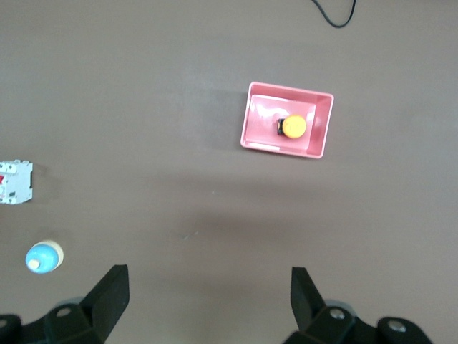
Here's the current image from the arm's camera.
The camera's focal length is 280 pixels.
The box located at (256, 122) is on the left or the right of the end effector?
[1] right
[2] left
1
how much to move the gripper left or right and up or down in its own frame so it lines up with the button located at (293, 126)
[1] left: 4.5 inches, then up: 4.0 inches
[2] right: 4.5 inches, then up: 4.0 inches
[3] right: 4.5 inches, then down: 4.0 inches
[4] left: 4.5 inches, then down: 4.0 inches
2
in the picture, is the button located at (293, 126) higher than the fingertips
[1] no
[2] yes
2
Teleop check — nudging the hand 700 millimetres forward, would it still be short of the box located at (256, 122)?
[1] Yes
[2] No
2
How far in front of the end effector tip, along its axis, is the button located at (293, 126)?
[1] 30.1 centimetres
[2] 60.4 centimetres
1
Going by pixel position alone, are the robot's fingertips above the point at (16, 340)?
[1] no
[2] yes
2
